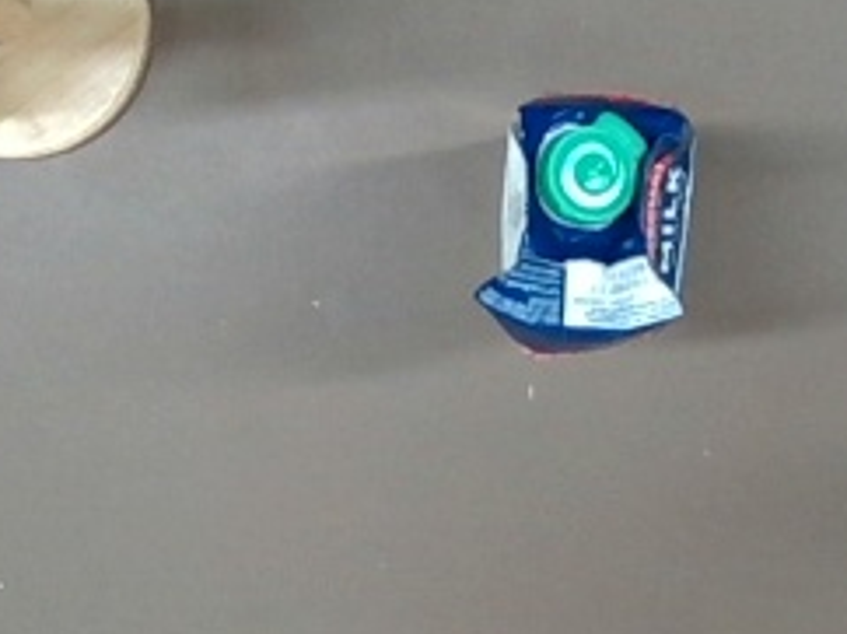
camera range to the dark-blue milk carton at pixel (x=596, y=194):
43 centimetres
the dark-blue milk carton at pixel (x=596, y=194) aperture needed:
6 centimetres
